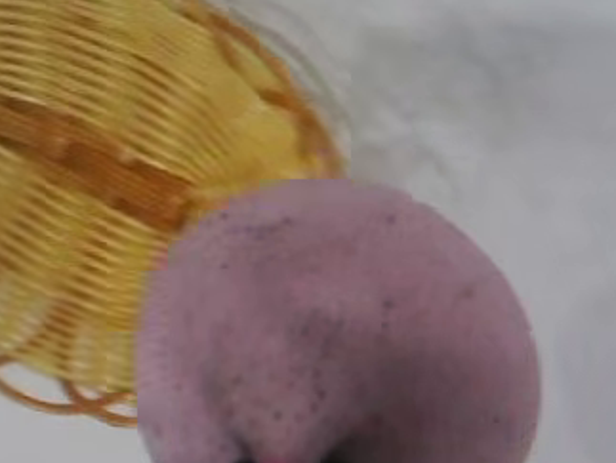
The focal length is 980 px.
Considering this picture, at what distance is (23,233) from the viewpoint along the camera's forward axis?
0.274 metres

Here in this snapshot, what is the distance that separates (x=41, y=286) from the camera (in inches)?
10.60

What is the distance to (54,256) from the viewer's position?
10.68 inches

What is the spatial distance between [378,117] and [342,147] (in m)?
0.013

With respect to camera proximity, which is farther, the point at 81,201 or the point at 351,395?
the point at 81,201

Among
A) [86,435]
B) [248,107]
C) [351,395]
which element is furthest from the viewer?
[86,435]

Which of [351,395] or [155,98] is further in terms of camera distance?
[155,98]

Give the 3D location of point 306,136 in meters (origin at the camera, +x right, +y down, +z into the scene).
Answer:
(0.000, -0.023, 0.236)

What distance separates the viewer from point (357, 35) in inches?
10.42

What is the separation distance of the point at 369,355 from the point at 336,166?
0.146 meters

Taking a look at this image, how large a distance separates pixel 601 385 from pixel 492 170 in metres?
0.063

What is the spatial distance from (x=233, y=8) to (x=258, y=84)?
0.046 metres

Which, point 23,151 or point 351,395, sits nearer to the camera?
point 351,395

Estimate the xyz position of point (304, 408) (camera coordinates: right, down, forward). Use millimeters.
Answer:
(0, 21, 113)

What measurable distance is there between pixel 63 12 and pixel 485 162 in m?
0.120

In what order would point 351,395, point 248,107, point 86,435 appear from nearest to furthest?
point 351,395
point 248,107
point 86,435

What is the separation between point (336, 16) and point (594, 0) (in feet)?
0.216

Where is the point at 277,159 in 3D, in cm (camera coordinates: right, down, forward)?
(-0.8, -1.8, 24.3)

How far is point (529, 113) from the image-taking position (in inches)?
10.08

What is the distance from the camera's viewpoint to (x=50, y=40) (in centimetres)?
27.5

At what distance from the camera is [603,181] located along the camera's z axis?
25.3 cm

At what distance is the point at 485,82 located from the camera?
258 mm

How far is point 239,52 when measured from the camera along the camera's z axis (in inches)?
9.24
